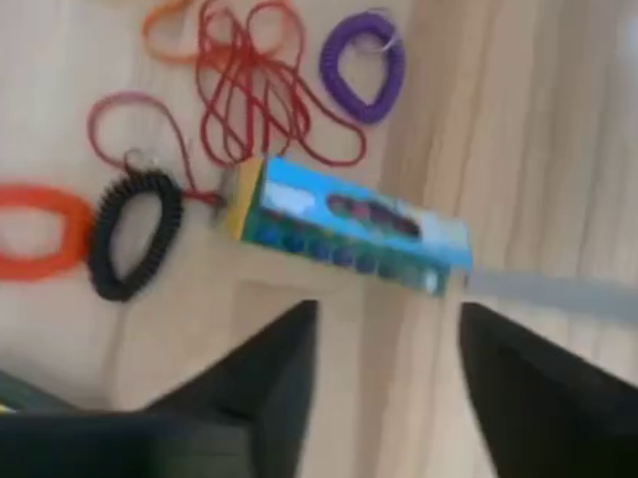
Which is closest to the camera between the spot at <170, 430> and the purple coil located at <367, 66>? The spot at <170, 430> is nearer the lens.
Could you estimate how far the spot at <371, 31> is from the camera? Looks like 24.8 centimeters.
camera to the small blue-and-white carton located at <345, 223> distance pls Close to 13.7 centimeters.
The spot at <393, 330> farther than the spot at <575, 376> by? The spot at <393, 330> sits 19.1 centimeters further back.
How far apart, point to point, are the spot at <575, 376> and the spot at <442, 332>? It's about 20.5 centimeters.
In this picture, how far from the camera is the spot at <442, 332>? Its depth is about 26.5 centimeters.
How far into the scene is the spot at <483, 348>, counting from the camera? Roughly 8.7 centimeters from the viewpoint.
